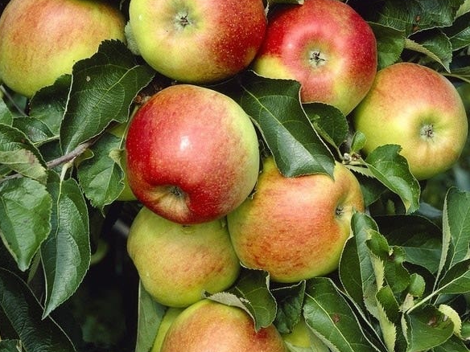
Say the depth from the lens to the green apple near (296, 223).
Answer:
70.8 cm
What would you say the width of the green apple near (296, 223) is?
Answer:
7.3 cm
